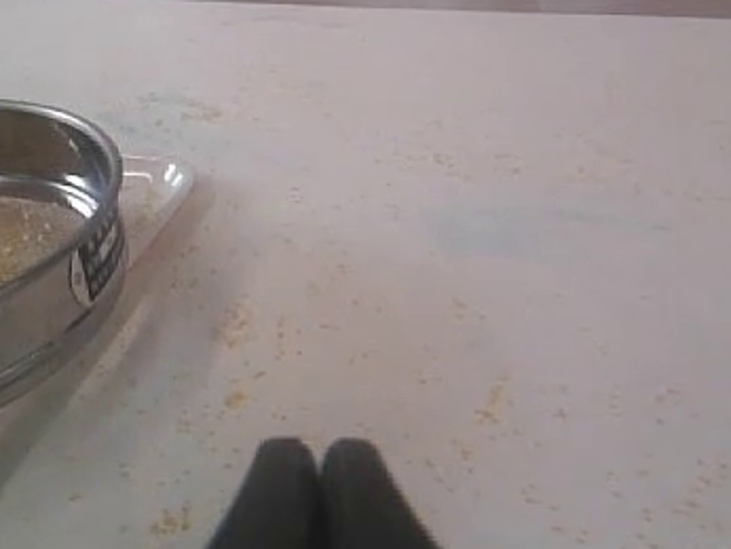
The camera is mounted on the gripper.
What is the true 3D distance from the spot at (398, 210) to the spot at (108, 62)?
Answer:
About 10in
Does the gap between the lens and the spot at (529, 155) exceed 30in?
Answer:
No
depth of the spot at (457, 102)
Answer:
About 23in
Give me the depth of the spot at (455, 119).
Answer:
About 23in
